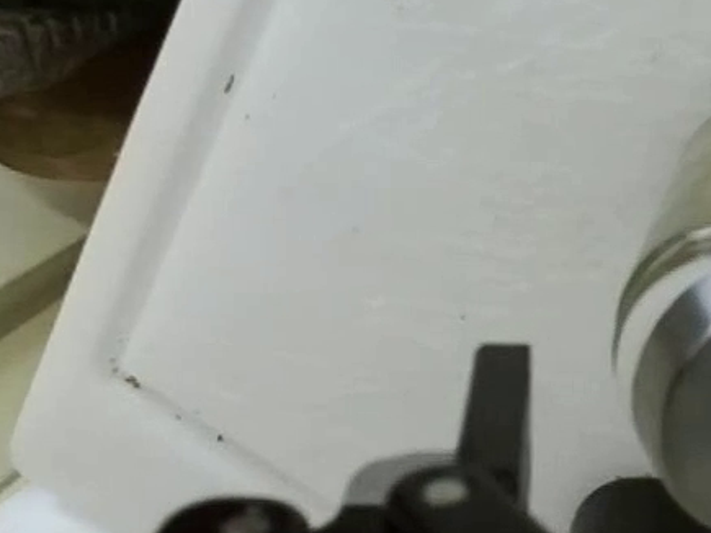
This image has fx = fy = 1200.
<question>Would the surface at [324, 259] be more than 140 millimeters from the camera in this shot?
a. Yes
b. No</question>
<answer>a</answer>
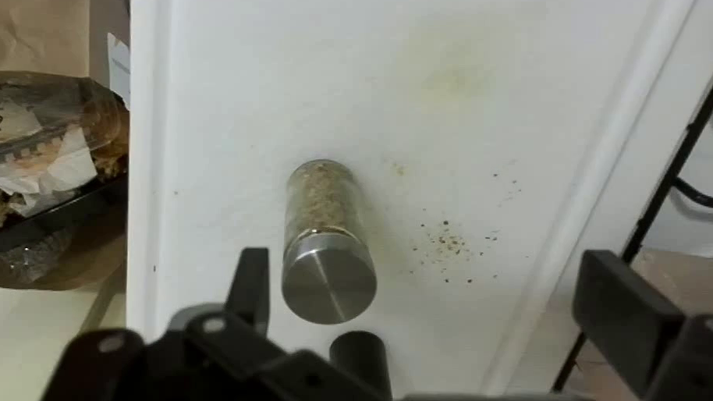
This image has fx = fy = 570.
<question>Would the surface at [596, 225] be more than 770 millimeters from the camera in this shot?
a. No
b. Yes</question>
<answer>a</answer>
